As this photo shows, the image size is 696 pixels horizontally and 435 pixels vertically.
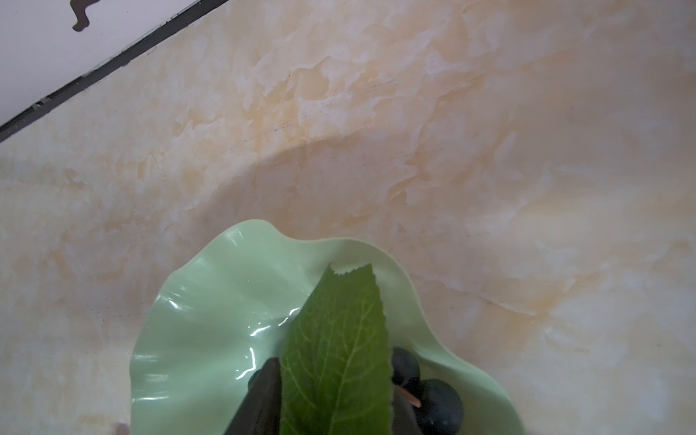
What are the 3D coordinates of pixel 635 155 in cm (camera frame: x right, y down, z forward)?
(14.2, -2.9, 15.5)

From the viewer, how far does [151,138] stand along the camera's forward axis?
26.5 cm

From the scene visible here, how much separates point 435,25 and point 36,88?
0.520 m

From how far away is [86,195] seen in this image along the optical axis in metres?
0.297

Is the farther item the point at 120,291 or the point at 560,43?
the point at 120,291

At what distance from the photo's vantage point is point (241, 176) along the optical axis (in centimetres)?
22.8

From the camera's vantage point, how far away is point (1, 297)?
1.155 ft

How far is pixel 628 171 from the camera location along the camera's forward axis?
0.509ft

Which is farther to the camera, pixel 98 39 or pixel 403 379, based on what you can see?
pixel 98 39

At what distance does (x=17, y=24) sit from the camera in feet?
0.859

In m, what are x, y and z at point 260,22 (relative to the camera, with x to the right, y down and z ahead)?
(-0.076, -0.156, 0.229)

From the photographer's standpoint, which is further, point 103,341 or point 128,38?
point 128,38

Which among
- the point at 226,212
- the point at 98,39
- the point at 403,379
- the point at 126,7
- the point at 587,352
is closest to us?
the point at 403,379

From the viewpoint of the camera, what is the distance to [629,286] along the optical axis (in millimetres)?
154

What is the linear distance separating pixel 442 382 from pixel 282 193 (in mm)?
155

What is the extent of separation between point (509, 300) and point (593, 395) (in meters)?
0.053

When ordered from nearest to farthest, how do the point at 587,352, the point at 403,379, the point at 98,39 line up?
the point at 403,379
the point at 587,352
the point at 98,39

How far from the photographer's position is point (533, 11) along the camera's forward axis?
0.170m

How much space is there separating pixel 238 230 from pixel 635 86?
218 mm

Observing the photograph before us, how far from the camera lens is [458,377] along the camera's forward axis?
121 mm

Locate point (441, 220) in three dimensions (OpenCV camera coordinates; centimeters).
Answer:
(5.7, 0.1, 18.0)

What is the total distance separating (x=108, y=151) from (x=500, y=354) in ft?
1.318

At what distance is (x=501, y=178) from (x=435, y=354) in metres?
0.105
